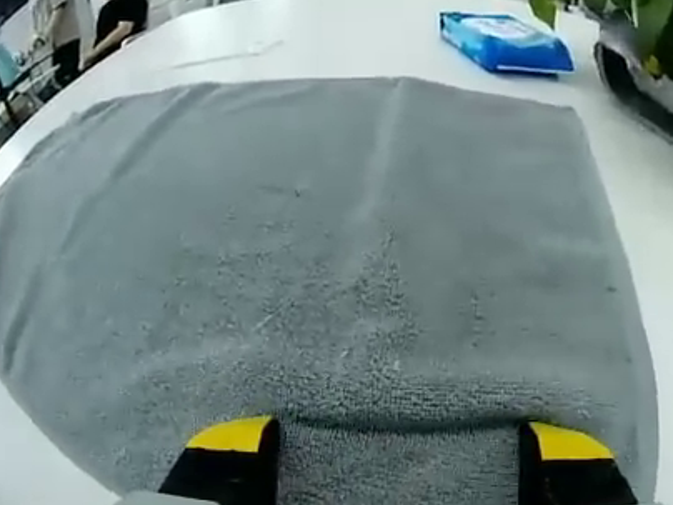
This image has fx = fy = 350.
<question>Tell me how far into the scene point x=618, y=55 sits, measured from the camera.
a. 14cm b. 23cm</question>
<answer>b. 23cm</answer>
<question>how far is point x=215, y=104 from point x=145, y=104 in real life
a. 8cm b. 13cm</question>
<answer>b. 13cm</answer>
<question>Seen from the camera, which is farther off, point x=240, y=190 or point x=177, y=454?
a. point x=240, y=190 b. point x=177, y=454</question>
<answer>a. point x=240, y=190</answer>
